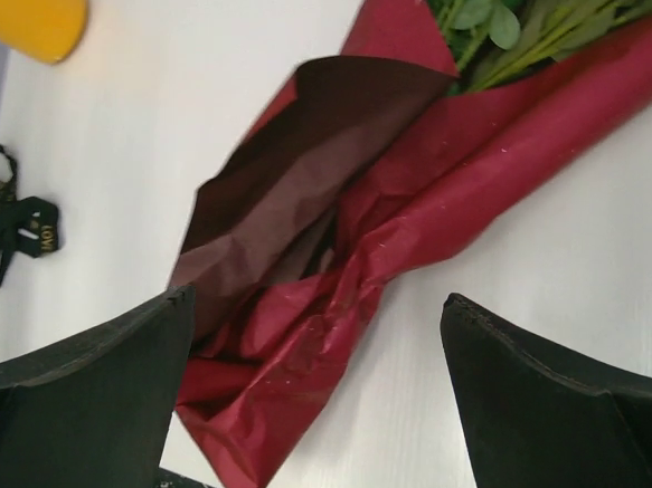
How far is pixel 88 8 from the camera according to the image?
0.600 meters

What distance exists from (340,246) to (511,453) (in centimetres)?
23.0

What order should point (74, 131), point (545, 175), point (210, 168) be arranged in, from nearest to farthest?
point (545, 175) → point (210, 168) → point (74, 131)

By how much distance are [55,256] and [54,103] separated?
0.223 m

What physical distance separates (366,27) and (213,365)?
0.274 metres

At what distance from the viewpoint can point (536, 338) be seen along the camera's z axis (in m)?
0.101

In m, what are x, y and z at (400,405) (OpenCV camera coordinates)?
(0.055, 0.120, 0.321)

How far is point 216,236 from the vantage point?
263 millimetres

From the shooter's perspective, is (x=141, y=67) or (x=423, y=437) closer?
(x=423, y=437)

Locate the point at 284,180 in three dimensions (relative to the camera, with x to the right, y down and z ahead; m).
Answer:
(-0.024, -0.036, 0.249)

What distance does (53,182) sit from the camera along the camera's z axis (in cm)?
58.0

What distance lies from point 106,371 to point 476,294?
26.5 cm

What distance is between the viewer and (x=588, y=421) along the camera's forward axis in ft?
0.221

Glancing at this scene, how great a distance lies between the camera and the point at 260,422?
0.291m

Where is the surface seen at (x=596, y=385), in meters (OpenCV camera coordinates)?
(0.044, 0.023, 0.071)

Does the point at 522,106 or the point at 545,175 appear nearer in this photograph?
the point at 545,175

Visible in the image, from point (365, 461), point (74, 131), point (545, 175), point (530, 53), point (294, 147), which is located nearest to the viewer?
point (294, 147)

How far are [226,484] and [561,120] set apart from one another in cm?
31.3

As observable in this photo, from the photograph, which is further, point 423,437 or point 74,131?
point 74,131

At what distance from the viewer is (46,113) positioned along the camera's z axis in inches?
24.18

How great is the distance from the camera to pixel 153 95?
0.509m

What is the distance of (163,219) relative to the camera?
0.469 metres

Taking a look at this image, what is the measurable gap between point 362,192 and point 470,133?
8.6 centimetres
